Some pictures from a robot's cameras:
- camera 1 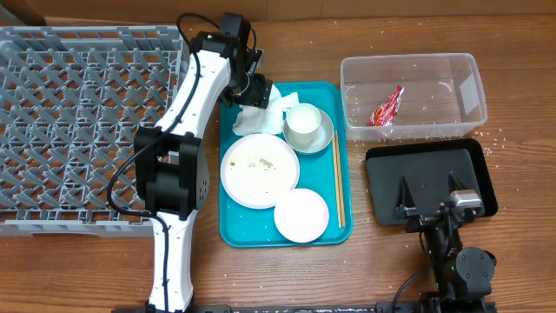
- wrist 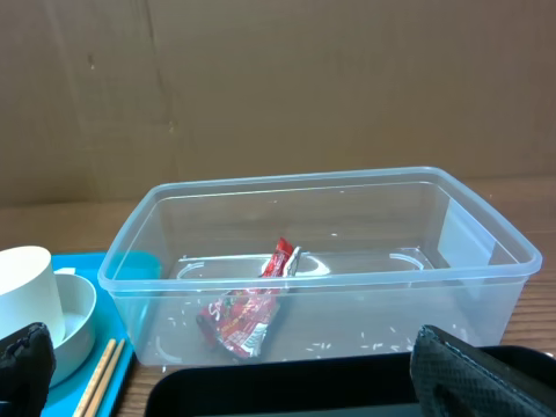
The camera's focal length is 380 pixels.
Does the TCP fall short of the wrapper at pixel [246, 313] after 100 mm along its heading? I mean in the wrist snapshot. yes
